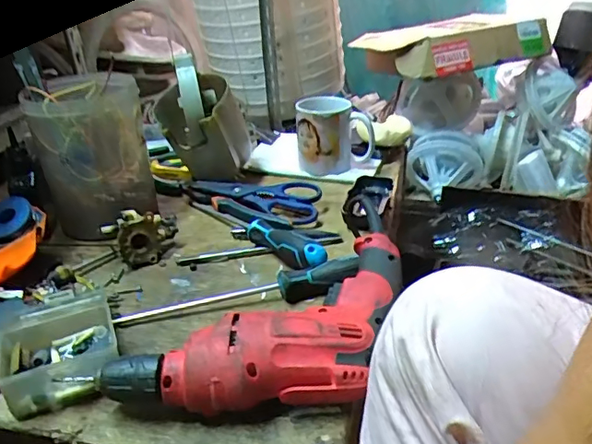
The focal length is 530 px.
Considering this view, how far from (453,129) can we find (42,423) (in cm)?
86.2

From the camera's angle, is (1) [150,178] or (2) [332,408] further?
(1) [150,178]

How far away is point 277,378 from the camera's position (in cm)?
40.1

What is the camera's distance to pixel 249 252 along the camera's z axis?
2.029 feet

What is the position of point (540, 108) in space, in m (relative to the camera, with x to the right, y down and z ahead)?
(0.464, -0.216, 1.003)

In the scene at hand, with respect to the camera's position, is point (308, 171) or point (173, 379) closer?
point (173, 379)

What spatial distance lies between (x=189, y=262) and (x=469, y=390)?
0.381 m

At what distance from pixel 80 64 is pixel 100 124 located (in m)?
0.417

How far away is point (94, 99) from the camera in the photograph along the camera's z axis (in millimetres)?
571

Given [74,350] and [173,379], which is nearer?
[173,379]

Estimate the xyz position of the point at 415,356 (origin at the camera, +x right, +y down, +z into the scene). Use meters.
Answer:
(0.069, 0.078, 0.306)

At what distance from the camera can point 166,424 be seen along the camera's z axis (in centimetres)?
41.8

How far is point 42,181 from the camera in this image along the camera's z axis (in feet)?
2.209

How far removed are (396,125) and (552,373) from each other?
1.917 ft

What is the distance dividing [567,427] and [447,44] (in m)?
0.773

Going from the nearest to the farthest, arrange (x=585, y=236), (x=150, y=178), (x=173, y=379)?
(x=173, y=379) → (x=150, y=178) → (x=585, y=236)

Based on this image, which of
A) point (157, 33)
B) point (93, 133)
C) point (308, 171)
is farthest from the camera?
point (157, 33)

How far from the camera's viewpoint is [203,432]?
0.410 m

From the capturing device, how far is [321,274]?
0.541m

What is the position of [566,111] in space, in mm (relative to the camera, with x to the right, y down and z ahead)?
(536, -218, 1049)

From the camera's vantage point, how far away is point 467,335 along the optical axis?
29.9 cm

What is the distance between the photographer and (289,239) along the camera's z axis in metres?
0.587

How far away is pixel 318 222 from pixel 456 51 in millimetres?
449
